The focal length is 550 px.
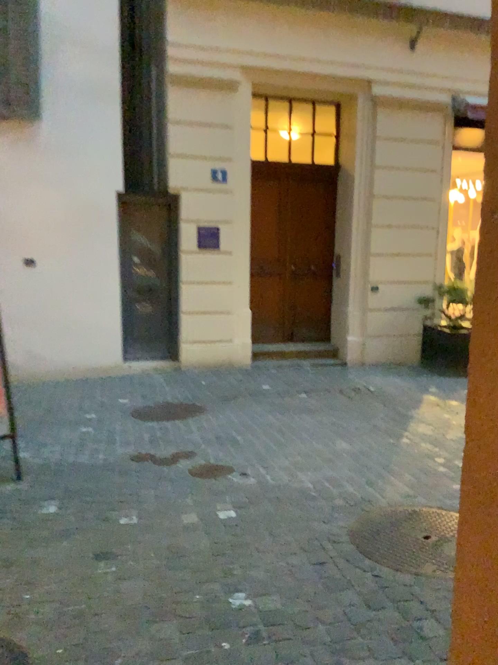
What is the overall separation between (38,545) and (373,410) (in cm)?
319

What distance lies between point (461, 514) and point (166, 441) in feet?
10.9

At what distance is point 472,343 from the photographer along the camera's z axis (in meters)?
0.94

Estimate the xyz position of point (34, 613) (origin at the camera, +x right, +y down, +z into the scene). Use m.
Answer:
(-0.79, 1.06, 2.03)

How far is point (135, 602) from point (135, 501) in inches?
38.0

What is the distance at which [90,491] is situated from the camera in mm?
3193

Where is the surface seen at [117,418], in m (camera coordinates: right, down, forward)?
(-1.14, 0.81, 4.77)

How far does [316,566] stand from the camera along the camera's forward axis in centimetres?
233

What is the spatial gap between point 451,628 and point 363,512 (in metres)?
1.91

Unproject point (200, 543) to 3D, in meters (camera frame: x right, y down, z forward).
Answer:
(-0.22, 1.00, 2.54)

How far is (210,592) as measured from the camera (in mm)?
2141

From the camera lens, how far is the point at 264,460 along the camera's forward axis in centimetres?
367

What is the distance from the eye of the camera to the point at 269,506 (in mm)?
2928

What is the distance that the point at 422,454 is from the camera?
3.71 meters

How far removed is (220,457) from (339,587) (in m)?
1.67

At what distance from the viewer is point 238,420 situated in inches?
181

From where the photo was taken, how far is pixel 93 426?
455 centimetres
